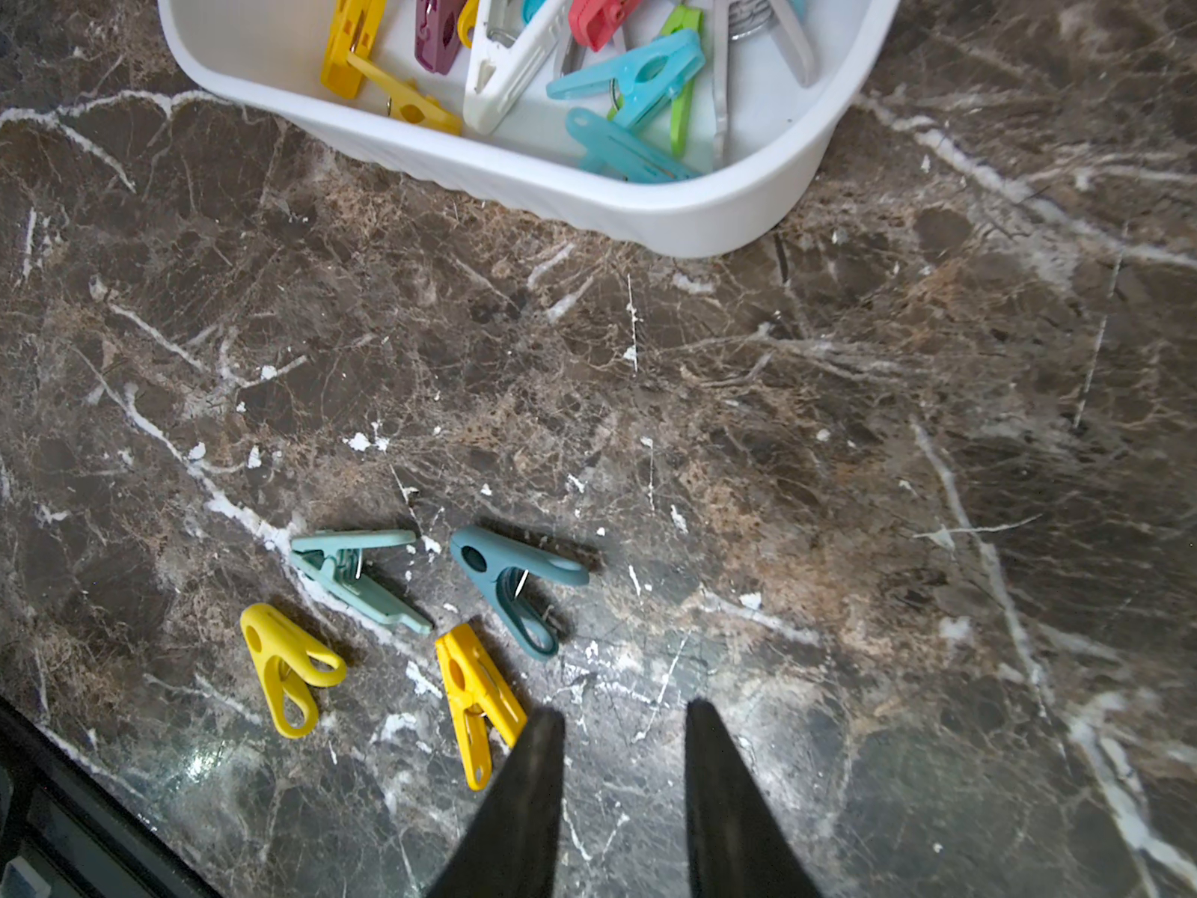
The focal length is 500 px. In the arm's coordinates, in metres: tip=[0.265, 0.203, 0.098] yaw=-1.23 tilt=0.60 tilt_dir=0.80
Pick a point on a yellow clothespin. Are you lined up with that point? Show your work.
Yellow clothespin: at (481, 697)
Spot straight below the gripper: (696, 616)
Error right in the picture ≈ -0.078 m
Error up in the picture ≈ -0.031 m
Picture right, in the arm's axes = (cos(yaw), sin(yaw)) = (cos(-1.23), sin(-1.23)) = (0.334, -0.942)
Picture up, in the arm's axes = (-sin(yaw), cos(yaw)) = (0.942, 0.334)
Move = error right * picture right + error up * picture up = -0.078 * (0.334, -0.942) + (-0.031) * (0.942, 0.334) = (-0.055, 0.063) m
Goal = tip + move = (0.265, 0.203) + (-0.055, 0.063) = (0.210, 0.266) m
Length of the move = sqrt((-0.055)^2 + 0.063^2) = 0.084 m
Lined up (within 0.02 m)? 0.084 >= 0.02, so no
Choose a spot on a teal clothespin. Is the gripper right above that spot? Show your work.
Teal clothespin: at (326, 556)
Spot straight below the gripper: (696, 616)
Error right in the picture ≈ -0.153 m
Error up in the picture ≈ 0.015 m
Picture right, in the arm's axes = (cos(yaw), sin(yaw)) = (cos(-1.23), sin(-1.23)) = (0.334, -0.942)
Picture up, in the arm's axes = (-sin(yaw), cos(yaw)) = (0.942, 0.334)
Move = error right * picture right + error up * picture up = -0.153 * (0.334, -0.942) + 0.015 * (0.942, 0.334) = (-0.037, 0.149) m
Goal = tip + move = (0.265, 0.203) + (-0.037, 0.149) = (0.228, 0.352) m
Length of the move = sqrt((-0.037)^2 + 0.149^2) = 0.154 m
Lined up (within 0.02 m)? 0.154 >= 0.02, so no
